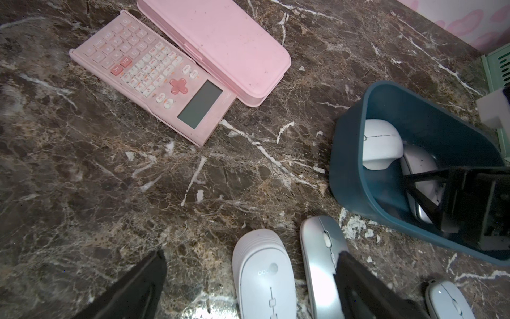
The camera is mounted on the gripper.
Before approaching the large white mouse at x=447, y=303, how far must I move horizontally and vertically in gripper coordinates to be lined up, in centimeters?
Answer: 25.1 cm to the right, 16.7 cm down
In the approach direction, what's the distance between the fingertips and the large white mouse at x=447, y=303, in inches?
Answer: about 2.4 in
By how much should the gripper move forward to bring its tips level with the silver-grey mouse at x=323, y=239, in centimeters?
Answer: about 7.9 cm
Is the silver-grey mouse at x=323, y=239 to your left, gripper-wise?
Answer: no
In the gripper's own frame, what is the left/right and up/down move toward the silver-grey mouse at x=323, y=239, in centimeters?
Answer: 8.3 cm to the right, 7.9 cm down
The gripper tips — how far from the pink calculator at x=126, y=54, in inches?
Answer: about 9.1 in
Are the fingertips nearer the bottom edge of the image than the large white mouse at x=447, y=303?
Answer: no
